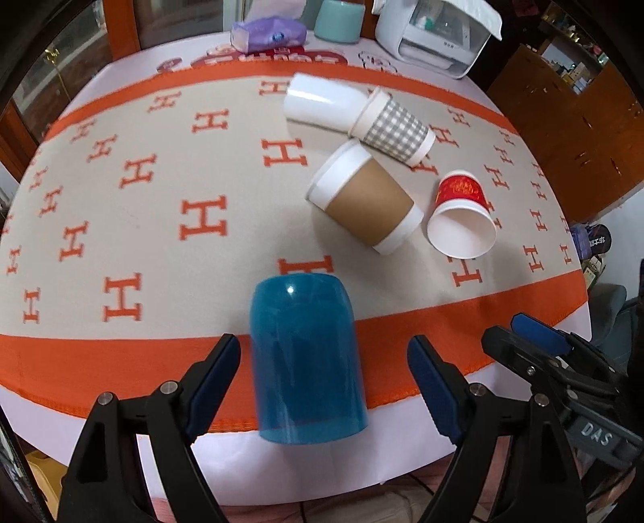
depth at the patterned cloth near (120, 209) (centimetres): 19
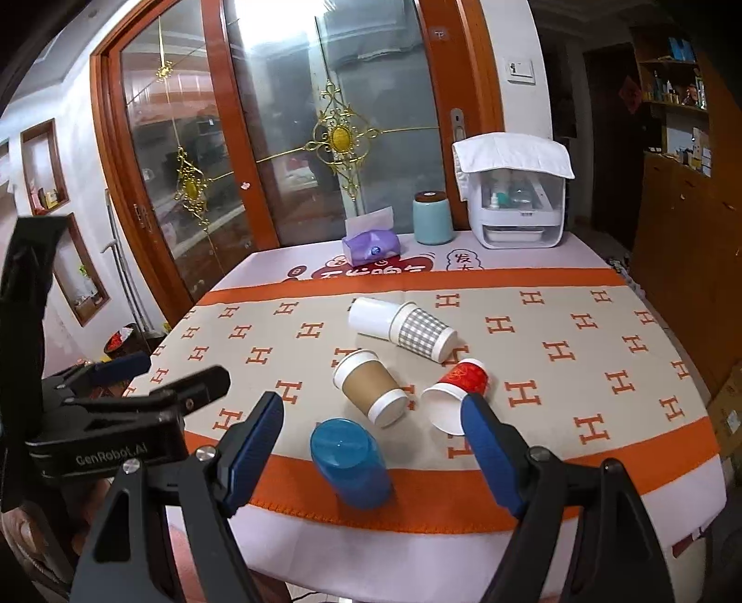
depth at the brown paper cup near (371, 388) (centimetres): 33
